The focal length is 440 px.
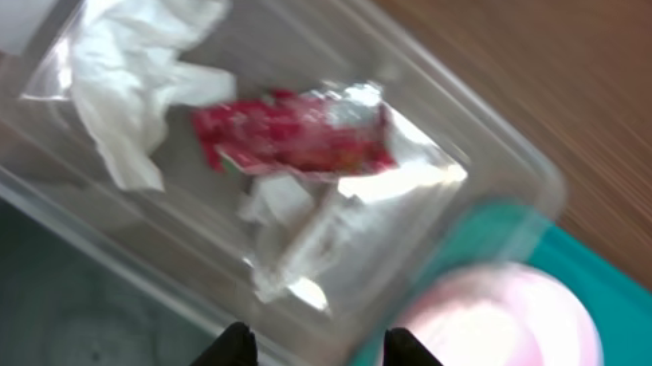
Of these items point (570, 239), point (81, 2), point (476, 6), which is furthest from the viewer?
point (570, 239)

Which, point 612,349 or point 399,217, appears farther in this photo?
point 612,349

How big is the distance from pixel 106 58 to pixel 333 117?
153mm

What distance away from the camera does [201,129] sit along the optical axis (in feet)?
1.00

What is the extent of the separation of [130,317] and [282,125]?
18.7cm

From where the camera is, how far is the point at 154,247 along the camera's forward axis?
0.32 m

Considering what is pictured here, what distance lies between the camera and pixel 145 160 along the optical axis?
0.955 feet

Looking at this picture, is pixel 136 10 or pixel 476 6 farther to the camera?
pixel 476 6

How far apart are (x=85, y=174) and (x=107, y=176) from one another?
0.052 feet

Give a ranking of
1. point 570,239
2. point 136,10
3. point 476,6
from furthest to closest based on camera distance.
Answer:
1. point 570,239
2. point 476,6
3. point 136,10

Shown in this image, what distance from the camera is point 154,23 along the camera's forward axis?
0.26 meters

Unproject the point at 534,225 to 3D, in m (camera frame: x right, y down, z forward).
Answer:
(0.170, 0.035, 0.355)

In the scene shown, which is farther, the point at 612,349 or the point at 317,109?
the point at 612,349

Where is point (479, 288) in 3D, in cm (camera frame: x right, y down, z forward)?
(12.2, 8.5, 34.7)

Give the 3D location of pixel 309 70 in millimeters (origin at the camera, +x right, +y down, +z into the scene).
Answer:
(-12, -82, 319)

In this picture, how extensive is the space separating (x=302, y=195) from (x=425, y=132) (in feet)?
0.35

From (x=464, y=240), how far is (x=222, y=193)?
0.19 m

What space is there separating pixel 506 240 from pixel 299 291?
0.17 metres

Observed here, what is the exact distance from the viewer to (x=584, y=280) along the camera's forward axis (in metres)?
0.37

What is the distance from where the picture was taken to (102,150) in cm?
28.5

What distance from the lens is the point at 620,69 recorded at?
348 mm

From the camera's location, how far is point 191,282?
1.073 feet

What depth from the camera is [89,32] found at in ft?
0.90
